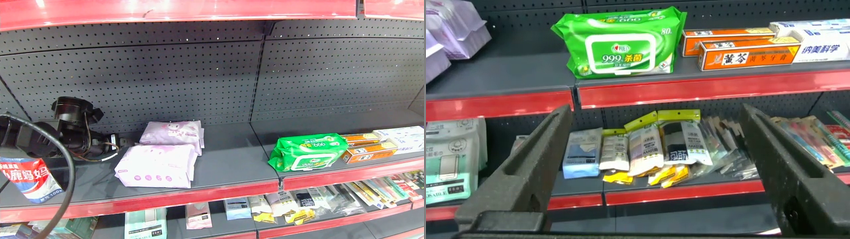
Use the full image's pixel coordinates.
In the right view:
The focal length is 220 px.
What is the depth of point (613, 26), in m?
0.34
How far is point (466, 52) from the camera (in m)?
0.46
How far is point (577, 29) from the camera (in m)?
0.34
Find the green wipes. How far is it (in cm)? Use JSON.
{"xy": [618, 42], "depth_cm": 34.8}
